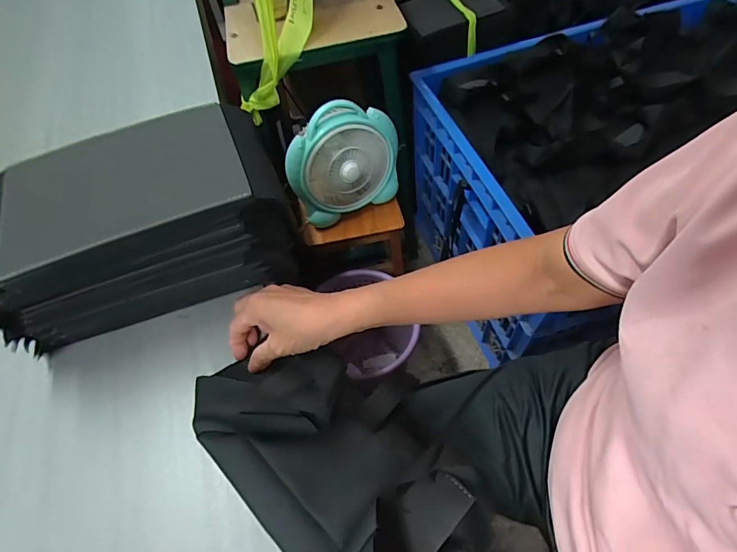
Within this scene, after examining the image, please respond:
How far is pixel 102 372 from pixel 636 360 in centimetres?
51.2

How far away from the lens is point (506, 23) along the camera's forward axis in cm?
107.6

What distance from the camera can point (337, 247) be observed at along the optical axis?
0.944 m

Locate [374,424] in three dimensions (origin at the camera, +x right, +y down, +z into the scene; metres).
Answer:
(0.006, 0.141, 0.400)

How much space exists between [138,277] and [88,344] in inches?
6.00

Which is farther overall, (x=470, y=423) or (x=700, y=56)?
(x=700, y=56)

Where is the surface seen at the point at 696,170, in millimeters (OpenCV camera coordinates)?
(199, -64, 256)

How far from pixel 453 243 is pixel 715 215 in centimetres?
84.7

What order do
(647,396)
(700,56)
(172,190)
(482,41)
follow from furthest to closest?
(482,41), (700,56), (172,190), (647,396)

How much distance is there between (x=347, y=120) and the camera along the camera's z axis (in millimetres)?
804

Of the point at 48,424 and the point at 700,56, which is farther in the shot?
the point at 700,56

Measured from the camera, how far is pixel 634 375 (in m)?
0.299

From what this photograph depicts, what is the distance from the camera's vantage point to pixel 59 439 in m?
0.432

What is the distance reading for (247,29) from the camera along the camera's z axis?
823 millimetres

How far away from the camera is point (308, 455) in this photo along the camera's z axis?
1.204ft

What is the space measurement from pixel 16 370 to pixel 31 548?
0.621 feet

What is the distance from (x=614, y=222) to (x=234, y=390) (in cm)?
33.2

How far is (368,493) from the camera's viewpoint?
13.77 inches

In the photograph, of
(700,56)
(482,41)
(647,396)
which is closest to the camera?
(647,396)

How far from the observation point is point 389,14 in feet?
2.623

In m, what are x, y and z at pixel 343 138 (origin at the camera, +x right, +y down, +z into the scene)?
(-0.050, -0.273, 0.837)

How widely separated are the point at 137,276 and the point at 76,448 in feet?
0.626

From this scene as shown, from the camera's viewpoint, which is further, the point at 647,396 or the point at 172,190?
the point at 172,190
